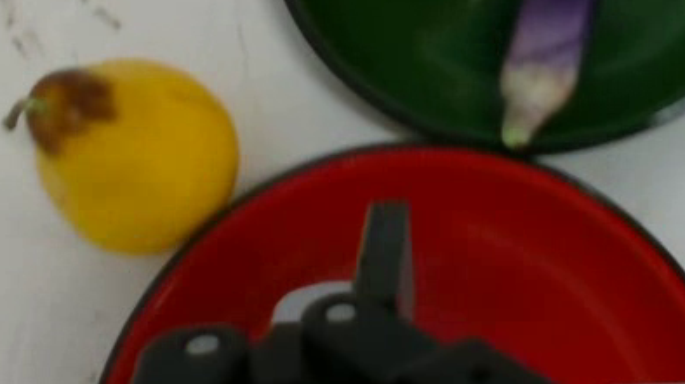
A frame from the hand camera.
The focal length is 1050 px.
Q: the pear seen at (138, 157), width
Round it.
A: 7 centimeters
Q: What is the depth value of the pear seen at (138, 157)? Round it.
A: 38 centimeters
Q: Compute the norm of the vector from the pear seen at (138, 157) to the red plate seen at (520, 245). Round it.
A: 15 centimeters
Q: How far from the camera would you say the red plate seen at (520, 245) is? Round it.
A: 41 centimeters
